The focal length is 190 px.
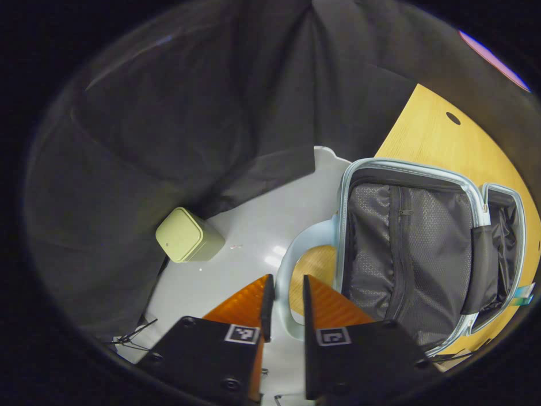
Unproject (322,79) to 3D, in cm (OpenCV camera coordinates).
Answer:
(16.7, -51.3, 51.0)

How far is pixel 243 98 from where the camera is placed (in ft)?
1.364

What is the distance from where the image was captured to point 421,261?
0.155 metres

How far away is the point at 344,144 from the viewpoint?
830 mm

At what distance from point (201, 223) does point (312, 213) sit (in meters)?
0.532

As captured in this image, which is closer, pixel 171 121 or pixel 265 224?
pixel 171 121

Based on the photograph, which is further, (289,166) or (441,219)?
(289,166)

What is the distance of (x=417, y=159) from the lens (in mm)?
252

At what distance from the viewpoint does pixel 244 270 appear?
0.862 metres

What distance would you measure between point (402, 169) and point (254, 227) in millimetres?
806

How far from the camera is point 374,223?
0.180m

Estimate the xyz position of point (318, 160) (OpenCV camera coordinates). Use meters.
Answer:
(0.266, -0.275, 0.987)

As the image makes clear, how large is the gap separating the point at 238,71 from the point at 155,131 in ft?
0.781

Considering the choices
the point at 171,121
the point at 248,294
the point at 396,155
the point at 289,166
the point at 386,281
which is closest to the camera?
the point at 248,294

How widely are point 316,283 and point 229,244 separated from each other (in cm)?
84.4

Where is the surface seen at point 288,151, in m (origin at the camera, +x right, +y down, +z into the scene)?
(0.073, -0.257, 0.781)

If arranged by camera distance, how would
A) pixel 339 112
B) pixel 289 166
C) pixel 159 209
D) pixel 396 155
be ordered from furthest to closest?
1. pixel 289 166
2. pixel 339 112
3. pixel 159 209
4. pixel 396 155

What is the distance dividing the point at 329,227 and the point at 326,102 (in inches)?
27.14

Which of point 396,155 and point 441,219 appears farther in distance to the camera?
point 396,155

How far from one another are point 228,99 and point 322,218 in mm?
735

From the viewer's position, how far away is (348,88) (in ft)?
1.667

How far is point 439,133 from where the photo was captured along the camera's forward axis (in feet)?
0.876

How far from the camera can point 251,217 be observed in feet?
3.058
